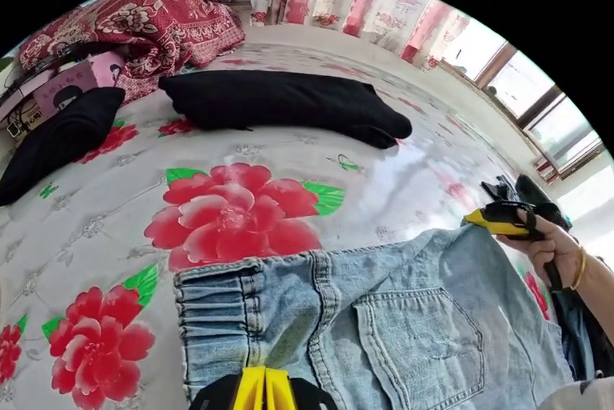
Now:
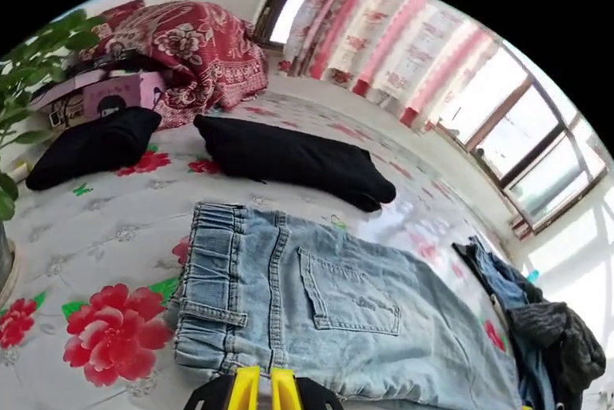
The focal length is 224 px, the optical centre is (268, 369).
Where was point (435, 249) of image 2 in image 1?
[463, 187]
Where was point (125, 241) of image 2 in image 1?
[94, 235]
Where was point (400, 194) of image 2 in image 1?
[416, 129]
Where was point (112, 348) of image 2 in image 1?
[94, 366]
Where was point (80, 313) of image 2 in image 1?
[59, 331]
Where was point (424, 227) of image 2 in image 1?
[449, 164]
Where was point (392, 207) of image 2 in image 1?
[410, 142]
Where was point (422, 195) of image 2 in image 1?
[440, 131]
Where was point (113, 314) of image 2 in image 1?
[90, 325]
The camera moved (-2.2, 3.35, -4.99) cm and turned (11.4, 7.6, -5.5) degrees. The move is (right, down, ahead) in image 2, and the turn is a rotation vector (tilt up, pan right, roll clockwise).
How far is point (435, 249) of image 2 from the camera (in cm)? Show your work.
In image 1: (463, 187)
Lens distortion: too large to triangulate
Depth by eye ≈ 49.4 cm
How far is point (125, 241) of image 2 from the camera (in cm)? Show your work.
In image 1: (94, 235)
Lens distortion: too large to triangulate
Depth by eye ≈ 23.6 cm
